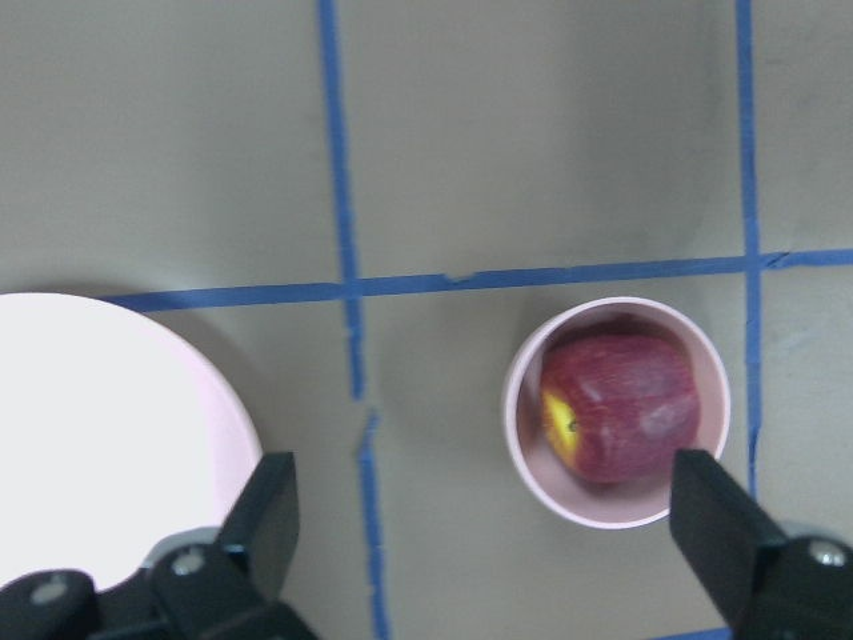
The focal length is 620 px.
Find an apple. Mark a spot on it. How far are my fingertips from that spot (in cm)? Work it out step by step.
Where the fingertips would meet: at (482, 469), depth ~ 15.9 cm
Apple: at (620, 399), depth ~ 30.1 cm
Forward = object depth - fingertip depth = 30.1 - 15.9 = 14.2 cm
Right of the fingertips ~ 7.7 cm
Down from the fingertips ~ 0.1 cm
Straight-line distance = sqrt(forward**2 + right**2 + down**2) = sqrt(14.2**2 + 7.7**2 + 0.1**2) = 16.2 cm
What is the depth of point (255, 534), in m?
0.115
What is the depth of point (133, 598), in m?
0.097
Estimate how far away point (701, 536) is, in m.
0.127
